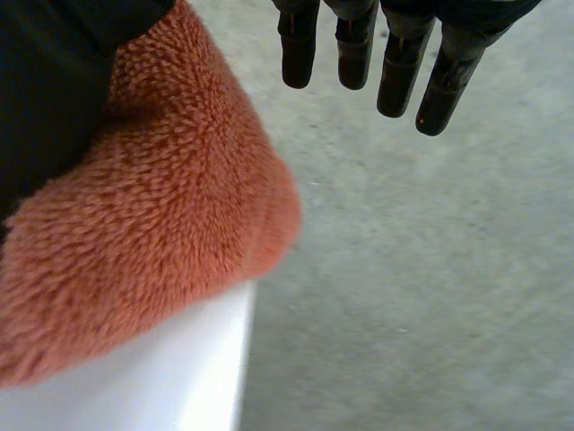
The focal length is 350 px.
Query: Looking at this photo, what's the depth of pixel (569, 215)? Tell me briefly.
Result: Close to 0.547 m.
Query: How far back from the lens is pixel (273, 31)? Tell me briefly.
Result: Roughly 0.446 m.
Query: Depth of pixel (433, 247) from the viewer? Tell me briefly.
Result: 0.576 m, roughly.
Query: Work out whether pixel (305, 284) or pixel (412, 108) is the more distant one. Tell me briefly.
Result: Looks like pixel (305, 284).
